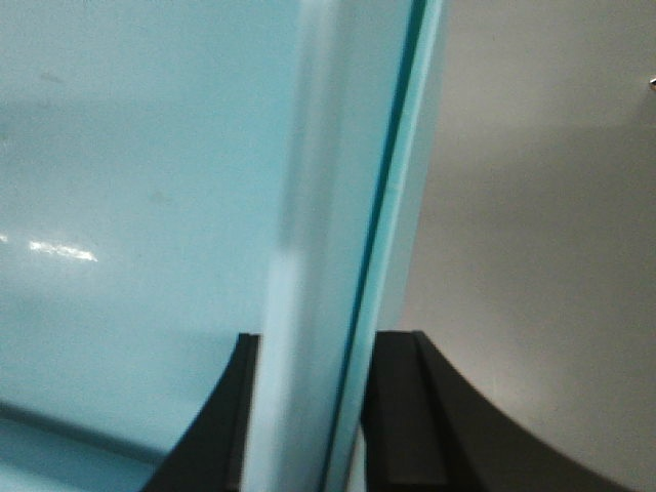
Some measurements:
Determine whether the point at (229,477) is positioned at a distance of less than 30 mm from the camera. no
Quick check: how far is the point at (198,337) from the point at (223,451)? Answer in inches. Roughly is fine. Approximately 4 in.
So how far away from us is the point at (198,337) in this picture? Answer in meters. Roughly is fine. 0.17 m from the camera.
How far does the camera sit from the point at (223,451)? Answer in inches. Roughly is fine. It's about 3 in away.
